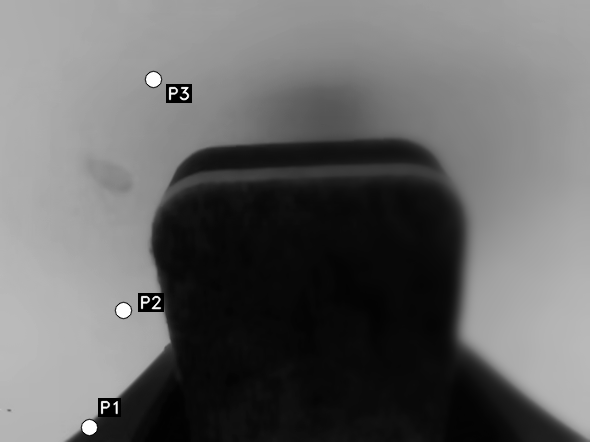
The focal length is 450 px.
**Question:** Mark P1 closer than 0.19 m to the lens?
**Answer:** yes

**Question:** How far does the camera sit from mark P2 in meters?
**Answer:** 0.179

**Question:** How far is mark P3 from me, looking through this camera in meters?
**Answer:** 0.138

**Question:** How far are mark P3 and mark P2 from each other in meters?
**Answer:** 0.093

